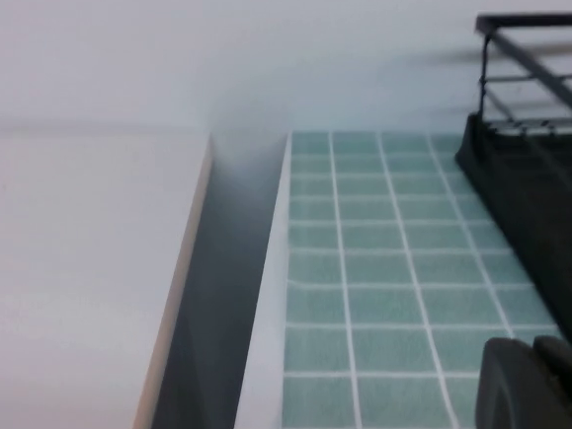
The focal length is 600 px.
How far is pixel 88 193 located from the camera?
0.55m

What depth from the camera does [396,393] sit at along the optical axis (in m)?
0.33

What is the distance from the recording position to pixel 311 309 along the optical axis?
0.40 m

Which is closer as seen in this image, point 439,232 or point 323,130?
point 439,232

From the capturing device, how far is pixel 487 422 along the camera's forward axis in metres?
0.11

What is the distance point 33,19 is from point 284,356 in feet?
1.49

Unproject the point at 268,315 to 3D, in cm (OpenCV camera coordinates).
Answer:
(-1.2, 6.7, 39.5)

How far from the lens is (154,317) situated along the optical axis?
1.303 ft

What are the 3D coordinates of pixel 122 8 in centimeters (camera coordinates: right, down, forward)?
(-16.0, -20.2, 60.1)

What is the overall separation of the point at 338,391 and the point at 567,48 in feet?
1.42

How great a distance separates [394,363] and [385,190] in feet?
0.70

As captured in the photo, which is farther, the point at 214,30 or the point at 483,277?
the point at 214,30

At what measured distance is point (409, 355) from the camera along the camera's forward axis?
35.8 centimetres

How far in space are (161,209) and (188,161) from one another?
0.312 feet

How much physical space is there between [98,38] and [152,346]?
37.2 centimetres

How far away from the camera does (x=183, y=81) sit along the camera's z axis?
2.081ft

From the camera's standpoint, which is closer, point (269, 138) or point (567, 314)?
point (567, 314)

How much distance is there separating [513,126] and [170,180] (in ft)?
1.11

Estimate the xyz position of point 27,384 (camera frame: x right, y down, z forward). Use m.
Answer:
(-0.148, 0.098, 0.349)

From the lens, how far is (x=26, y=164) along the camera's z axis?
0.60 metres

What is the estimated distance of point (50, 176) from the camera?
0.57 meters
